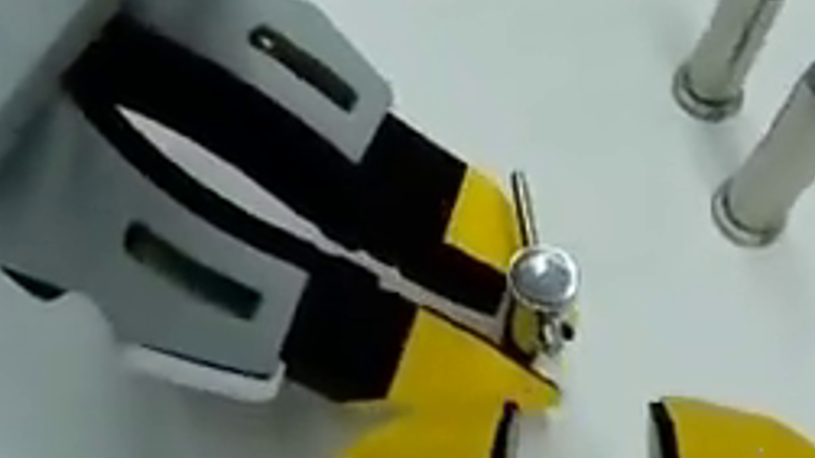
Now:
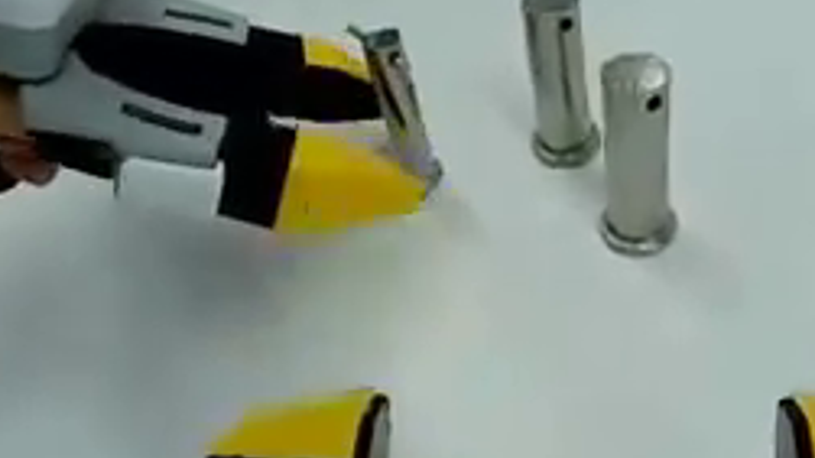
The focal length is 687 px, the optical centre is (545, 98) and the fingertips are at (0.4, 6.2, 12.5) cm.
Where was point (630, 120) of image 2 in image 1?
[808, 125]
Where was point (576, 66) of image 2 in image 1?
[760, 29]
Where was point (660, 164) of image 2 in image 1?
[811, 174]
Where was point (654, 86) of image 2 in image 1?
out of view
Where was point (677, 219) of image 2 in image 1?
[786, 222]
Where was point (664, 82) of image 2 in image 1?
out of view
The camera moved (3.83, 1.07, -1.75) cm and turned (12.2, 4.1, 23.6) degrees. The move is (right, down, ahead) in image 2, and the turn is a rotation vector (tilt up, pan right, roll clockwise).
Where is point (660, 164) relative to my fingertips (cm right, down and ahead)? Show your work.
In image 1: (811, 174)
Lens distortion: too large to triangulate
Estimated depth ~ 20.0 cm
Right of the camera = (x - centre x) * depth / focal length = (660 - 545) * 20.0 / 687 = 3.3 cm
Down from the camera = (y - centre y) * depth / focal length = (164 - 98) * 20.0 / 687 = 1.9 cm
Offset = (right, down, depth) - fingertips = (3.3, 1.9, 20.0) - (0.4, 6.2, 12.5) = (2.9, -4.3, 7.5) cm
Between the fingers? no
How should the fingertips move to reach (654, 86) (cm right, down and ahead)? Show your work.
In image 1: out of view, so can't triangulate
Estimated depth ~ 18.4 cm
Right of the camera = (x - centre x) * depth / focal length = (654 - 545) * 18.4 / 687 = 2.9 cm
Down from the camera = (y - centre y) * depth / focal length = (86 - 98) * 18.4 / 687 = -0.3 cm
Offset = (right, down, depth) - fingertips = (2.9, -0.3, 18.4) - (0.4, 6.2, 12.5) = (2.5, -6.5, 5.9) cm
Between the fingers? no
